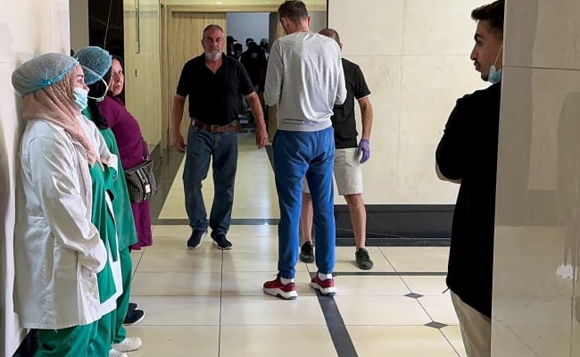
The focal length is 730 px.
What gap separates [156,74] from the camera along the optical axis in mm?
11031

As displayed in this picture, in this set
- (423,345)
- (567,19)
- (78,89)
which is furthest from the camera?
(423,345)

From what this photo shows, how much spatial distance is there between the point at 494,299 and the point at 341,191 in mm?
3231

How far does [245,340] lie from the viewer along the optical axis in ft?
12.6

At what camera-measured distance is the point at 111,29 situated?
697 centimetres

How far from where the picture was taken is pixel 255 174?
1014cm

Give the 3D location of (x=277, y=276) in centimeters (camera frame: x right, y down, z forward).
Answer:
(-7, 60, 455)

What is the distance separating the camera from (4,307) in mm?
2645

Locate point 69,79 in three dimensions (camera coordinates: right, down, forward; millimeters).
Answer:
(-801, -358, 2652)

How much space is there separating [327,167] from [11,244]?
2.11m

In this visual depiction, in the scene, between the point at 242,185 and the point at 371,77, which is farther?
the point at 242,185

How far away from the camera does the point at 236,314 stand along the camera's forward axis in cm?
424

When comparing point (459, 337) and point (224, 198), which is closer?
point (459, 337)

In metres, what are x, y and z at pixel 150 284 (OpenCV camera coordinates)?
(-0.91, 0.69, 4.80)

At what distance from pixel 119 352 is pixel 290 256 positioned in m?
1.27

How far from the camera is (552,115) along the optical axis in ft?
4.78

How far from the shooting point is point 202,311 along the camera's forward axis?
429cm

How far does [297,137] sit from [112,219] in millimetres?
1561

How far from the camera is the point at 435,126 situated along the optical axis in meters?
5.94

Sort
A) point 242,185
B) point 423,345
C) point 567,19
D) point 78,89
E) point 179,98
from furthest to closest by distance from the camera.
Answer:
point 242,185, point 179,98, point 423,345, point 78,89, point 567,19

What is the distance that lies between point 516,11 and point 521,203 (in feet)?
1.44

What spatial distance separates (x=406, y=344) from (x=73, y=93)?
2134mm

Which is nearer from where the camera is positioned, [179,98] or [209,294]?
[209,294]
